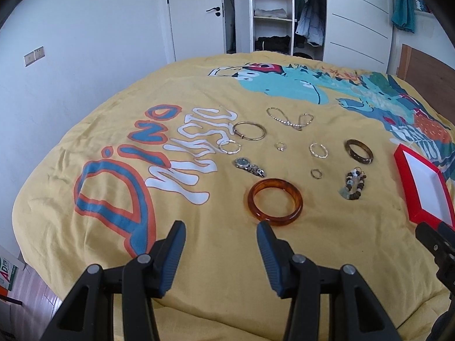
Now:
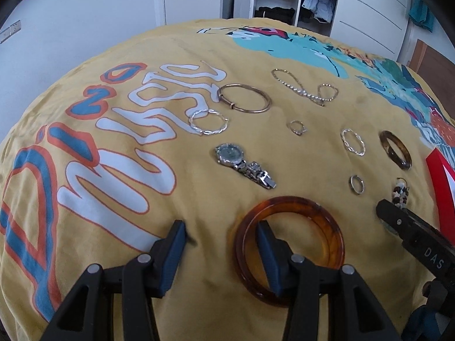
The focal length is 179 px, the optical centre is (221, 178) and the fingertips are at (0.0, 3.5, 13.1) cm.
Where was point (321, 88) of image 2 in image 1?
[301, 117]
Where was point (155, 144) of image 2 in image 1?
[205, 155]
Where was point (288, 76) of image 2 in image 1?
[278, 112]
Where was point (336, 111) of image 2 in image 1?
[309, 132]
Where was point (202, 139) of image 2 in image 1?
[227, 156]
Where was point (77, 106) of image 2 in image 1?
[136, 135]
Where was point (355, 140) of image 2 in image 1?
[320, 149]
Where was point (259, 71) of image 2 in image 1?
[258, 110]
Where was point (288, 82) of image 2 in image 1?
[277, 116]
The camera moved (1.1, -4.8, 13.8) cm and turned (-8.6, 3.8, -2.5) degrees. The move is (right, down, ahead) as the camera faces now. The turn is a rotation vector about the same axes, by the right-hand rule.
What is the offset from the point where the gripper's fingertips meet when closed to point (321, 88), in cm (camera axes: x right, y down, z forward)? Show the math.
In image 1: (301, 117)
Lens distortion: too large to triangulate
Depth ≈ 23.5 cm
Right of the camera ≈ 16.5 cm
Down from the camera ≈ -14.9 cm
From the fingertips = (right, down, depth) − fingertips = (16.5, -14.9, 23.5) − (0.0, 3.5, 13.1) = (16.5, -18.4, 10.4) cm
Would closing now pinch that exact spot? no
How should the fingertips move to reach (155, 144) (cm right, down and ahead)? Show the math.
In image 1: (205, 155)
Lens distortion: too large to triangulate
Depth ≈ 13.8 cm
Right of the camera ≈ -5.4 cm
Down from the camera ≈ -2.8 cm
From the fingertips = (right, down, depth) − fingertips = (-5.4, -2.8, 13.8) − (0.0, 3.5, 13.1) = (-5.4, -6.3, 0.7) cm
Would closing now pinch that exact spot? no
